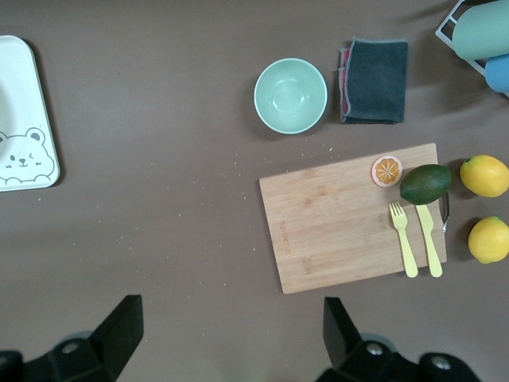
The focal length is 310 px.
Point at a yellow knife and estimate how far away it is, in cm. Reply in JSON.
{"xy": [425, 216], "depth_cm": 57.7}
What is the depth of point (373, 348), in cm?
10.3
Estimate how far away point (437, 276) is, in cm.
59.8
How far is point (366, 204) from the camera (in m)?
0.578
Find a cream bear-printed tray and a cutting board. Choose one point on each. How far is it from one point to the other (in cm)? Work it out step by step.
Cream bear-printed tray: pixel (29, 163), depth ≈ 57.8 cm
Cutting board: pixel (335, 235), depth ≈ 59.0 cm
Difference across the image ≈ 59.8 cm
Depth difference = 59.0 - 57.8 = 1.2 cm
Distance = sqrt(difference across the image^2 + depth difference^2) = sqrt(59.8^2 + 1.2^2) = 59.8 cm
